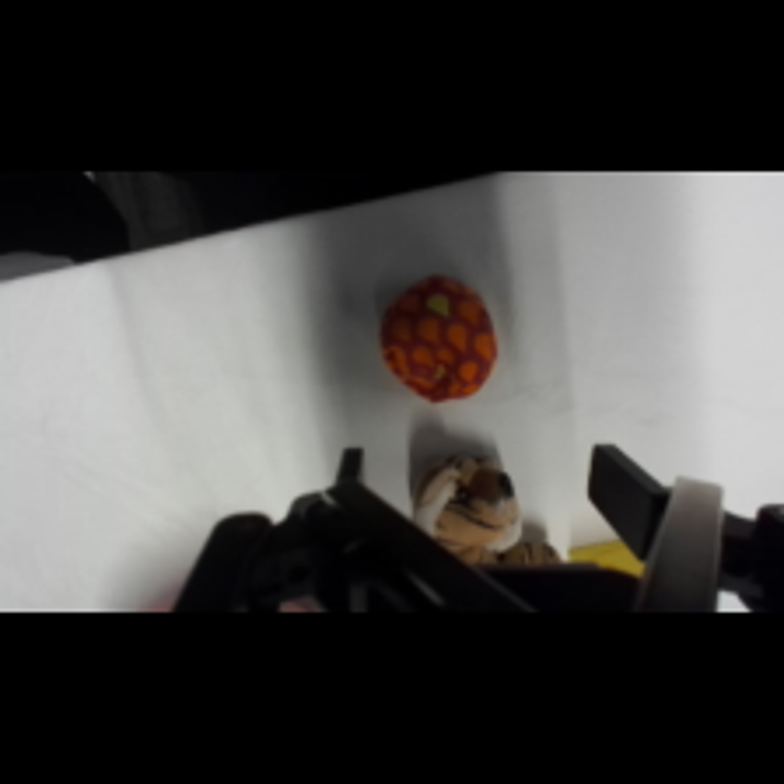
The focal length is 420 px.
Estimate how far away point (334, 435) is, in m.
0.268
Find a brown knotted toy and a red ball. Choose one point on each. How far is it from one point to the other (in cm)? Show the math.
Brown knotted toy: pixel (467, 502), depth: about 23.0 cm
Red ball: pixel (439, 337), depth: about 21.8 cm
Difference across the image: about 8.9 cm
Depth difference = 23.0 - 21.8 = 1.2 cm
Straight-line distance = sqrt(difference across the image^2 + depth difference^2) = sqrt(8.9^2 + 1.2^2) = 9.0 cm
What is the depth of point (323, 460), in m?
0.271
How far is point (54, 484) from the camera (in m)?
0.268
